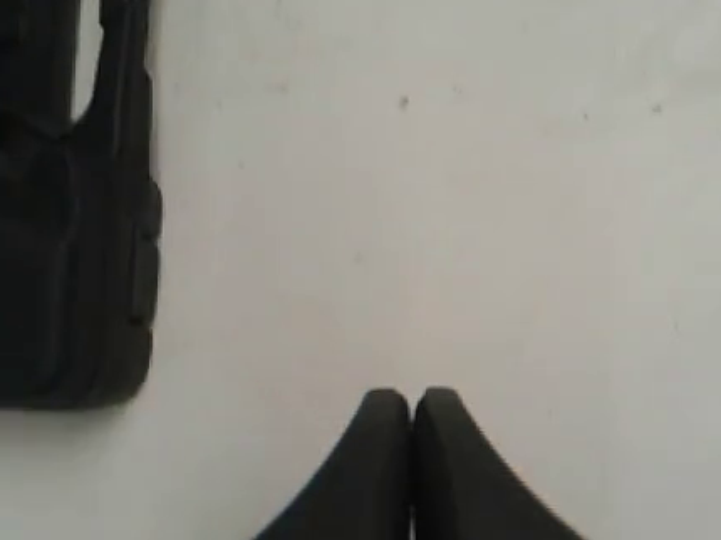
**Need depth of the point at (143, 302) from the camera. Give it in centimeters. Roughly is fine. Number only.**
30

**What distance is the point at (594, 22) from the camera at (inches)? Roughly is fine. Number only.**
11

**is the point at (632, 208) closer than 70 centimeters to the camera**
yes

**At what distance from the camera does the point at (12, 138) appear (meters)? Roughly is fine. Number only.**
0.27

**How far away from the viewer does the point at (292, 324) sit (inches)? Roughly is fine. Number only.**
12

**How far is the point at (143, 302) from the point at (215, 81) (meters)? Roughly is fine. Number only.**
0.09

